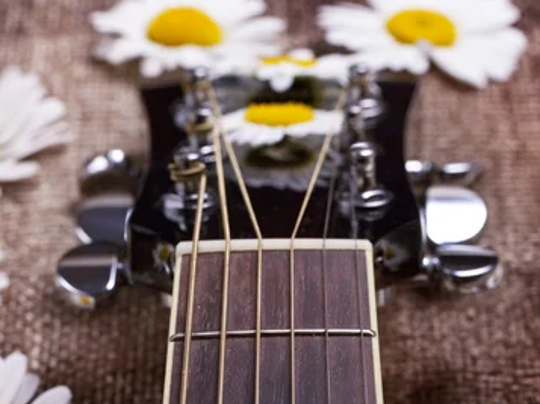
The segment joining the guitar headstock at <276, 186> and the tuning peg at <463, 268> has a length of 49 mm.
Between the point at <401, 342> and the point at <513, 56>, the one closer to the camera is the point at <401, 342>.
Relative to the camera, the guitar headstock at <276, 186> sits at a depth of 431 mm.
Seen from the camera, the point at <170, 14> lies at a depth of 509 mm.
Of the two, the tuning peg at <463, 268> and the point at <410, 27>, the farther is the point at <410, 27>.
